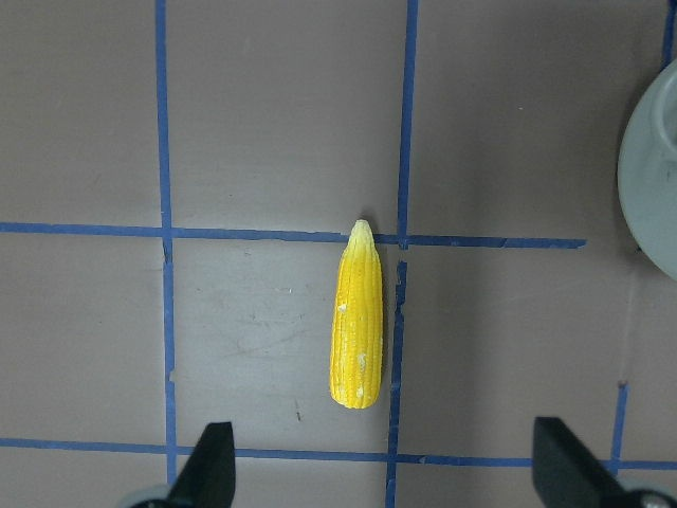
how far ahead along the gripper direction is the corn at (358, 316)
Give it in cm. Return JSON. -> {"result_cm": 29.2}
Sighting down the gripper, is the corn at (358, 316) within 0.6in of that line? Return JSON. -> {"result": false}
